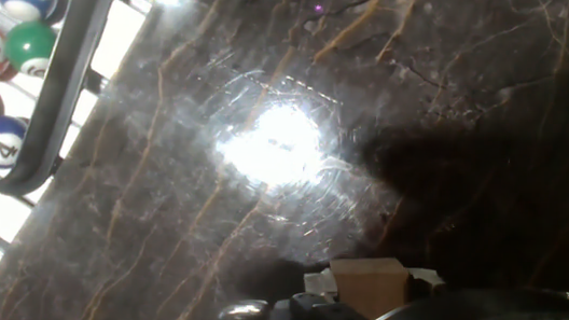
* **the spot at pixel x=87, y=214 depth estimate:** 23.4 centimeters
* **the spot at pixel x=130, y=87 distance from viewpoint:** 23.1 centimeters
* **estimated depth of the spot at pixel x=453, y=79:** 22.0 centimeters
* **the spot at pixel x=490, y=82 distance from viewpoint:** 21.9 centimeters
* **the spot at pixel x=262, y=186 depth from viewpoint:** 22.7 centimeters
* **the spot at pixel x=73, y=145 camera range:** 23.4 centimeters
